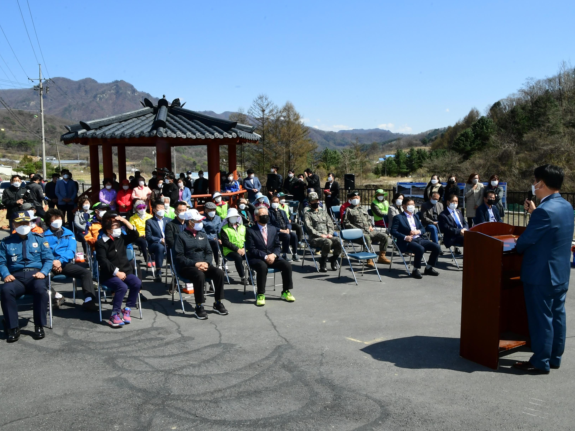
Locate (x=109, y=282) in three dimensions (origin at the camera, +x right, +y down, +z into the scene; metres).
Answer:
(-2.42, 0.91, 6.66)

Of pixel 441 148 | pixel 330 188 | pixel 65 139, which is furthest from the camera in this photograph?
pixel 441 148

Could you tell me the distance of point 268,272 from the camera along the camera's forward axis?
792cm

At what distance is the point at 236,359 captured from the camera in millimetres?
5281

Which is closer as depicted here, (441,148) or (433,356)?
(433,356)

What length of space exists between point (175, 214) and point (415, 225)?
4831 mm

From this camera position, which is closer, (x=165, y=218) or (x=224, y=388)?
(x=224, y=388)

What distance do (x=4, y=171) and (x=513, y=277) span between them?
84024 millimetres

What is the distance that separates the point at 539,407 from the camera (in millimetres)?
4071

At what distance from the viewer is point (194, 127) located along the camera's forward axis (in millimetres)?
11758

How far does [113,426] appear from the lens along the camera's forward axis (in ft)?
12.8

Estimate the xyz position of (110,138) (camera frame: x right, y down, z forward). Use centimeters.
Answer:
(-413, -179, 1142)

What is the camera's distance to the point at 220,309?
23.1 ft

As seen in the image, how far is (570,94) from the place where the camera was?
140 ft

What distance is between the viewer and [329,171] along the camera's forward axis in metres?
41.9

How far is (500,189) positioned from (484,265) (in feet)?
30.5

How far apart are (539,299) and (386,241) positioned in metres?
5.84

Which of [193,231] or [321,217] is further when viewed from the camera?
[321,217]

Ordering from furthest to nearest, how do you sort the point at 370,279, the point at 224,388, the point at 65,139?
1. the point at 65,139
2. the point at 370,279
3. the point at 224,388

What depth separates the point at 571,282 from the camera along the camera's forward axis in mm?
8496

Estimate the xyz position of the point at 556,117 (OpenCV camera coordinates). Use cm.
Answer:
(2062, -753, 3720)

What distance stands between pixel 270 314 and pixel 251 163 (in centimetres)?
2975

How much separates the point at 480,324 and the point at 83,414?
380 centimetres
